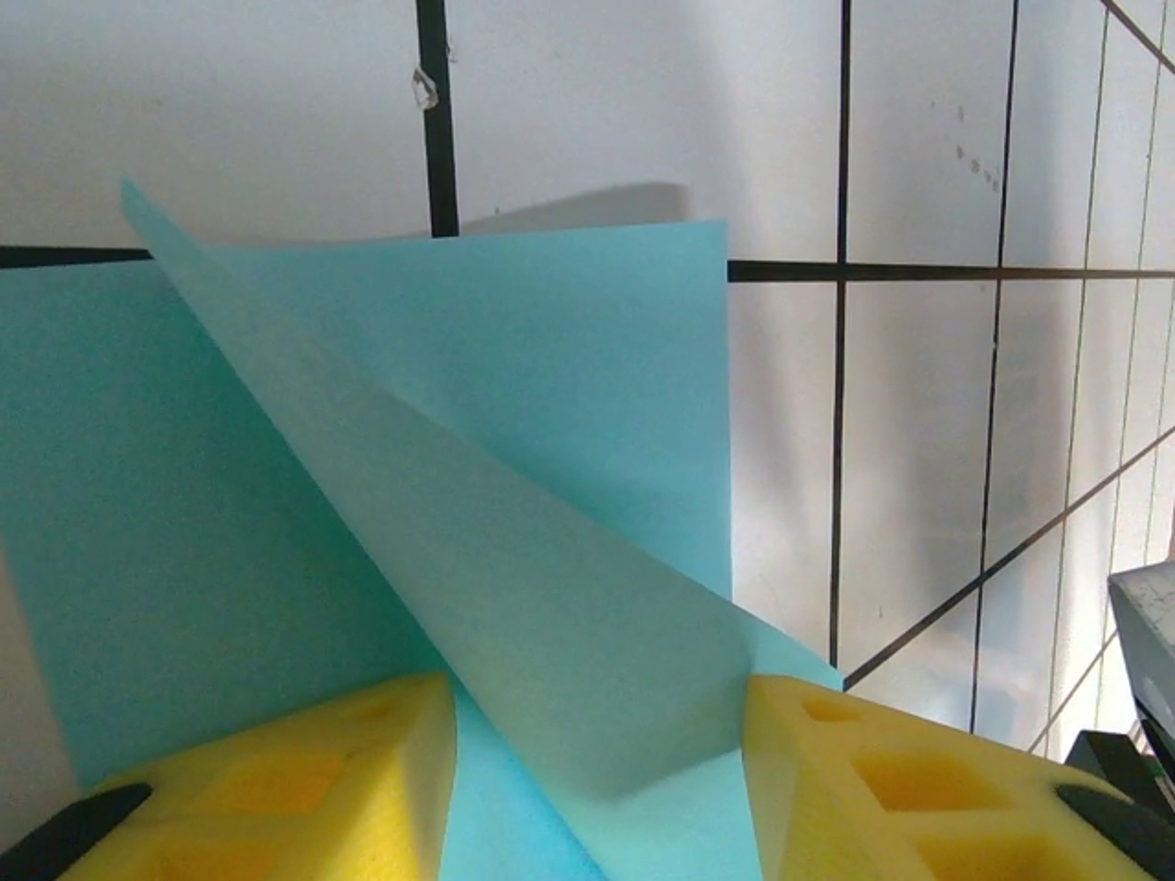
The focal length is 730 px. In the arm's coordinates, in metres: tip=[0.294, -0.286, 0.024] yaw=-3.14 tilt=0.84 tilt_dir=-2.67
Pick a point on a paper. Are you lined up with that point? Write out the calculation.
Paper: pixel (601, 659)
Spot straight below the gripper: (595, 709)
Offset right in the picture ≈ -0.004 m
Offset up in the picture ≈ 0.009 m
Picture right, in the arm's axes = (cos(yaw), sin(yaw)) = (cos(-3.14), sin(-3.14)) = (-1.000, -0.002)
Picture up, in the arm's axes = (-sin(yaw), cos(yaw)) = (0.002, -1.000)
Move = offset right * picture right + offset up * picture up = -0.004 * (-1.000, -0.002) + 0.009 * (0.002, -1.000) = (0.004, -0.009) m
Goal = tip + move = (0.294, -0.286) + (0.004, -0.009) = (0.298, -0.295) m
Distance to move = sqrt(0.004^2 + (-0.009)^2) = 0.010 m
Lined up (within 0.02 m)? 0.010 < 0.02, so yes
